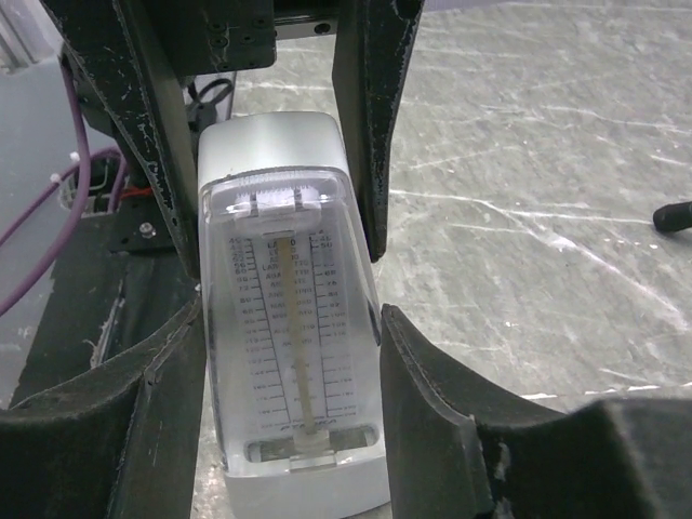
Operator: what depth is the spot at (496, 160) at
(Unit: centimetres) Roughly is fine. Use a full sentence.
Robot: The estimated depth of the spot at (496, 160) from the camera is 41 cm.
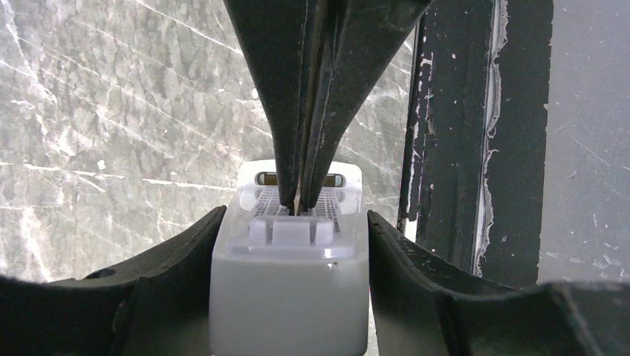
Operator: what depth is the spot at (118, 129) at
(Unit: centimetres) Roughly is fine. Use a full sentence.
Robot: The estimated depth of the spot at (118, 129) from the camera is 27 cm.
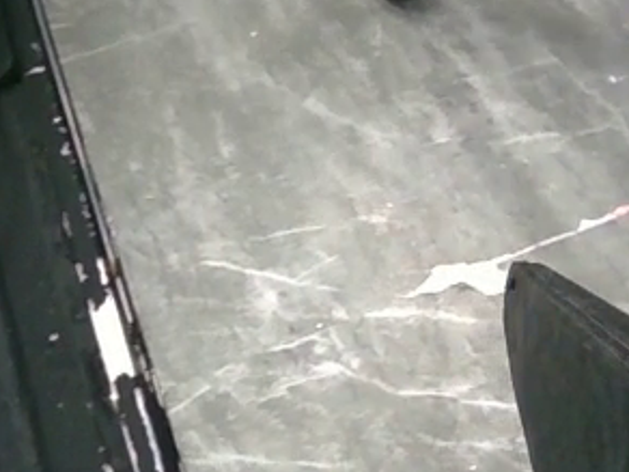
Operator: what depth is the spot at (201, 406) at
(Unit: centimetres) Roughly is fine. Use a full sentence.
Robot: The estimated depth of the spot at (201, 406) from the camera is 35 cm.
